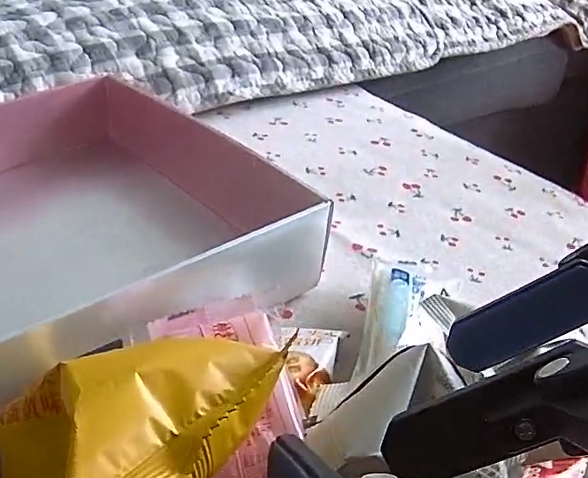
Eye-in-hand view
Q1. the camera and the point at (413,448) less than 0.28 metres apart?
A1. Yes.

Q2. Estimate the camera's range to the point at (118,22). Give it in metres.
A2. 0.446 metres.

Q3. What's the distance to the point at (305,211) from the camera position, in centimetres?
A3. 27.3 centimetres.

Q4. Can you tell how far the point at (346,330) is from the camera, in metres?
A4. 0.288 metres.

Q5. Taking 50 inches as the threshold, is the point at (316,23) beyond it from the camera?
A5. No.

